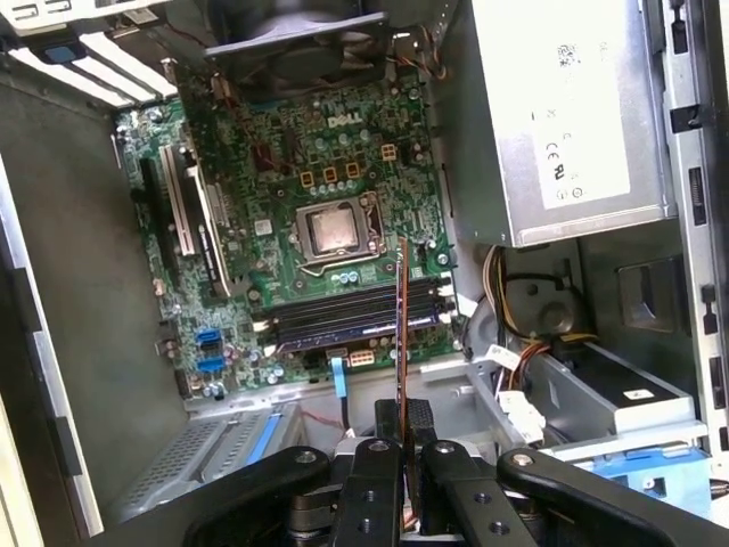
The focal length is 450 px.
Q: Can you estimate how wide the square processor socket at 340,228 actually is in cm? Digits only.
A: 5
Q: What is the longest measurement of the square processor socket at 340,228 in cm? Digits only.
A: 7
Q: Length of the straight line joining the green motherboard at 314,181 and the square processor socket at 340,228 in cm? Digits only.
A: 4
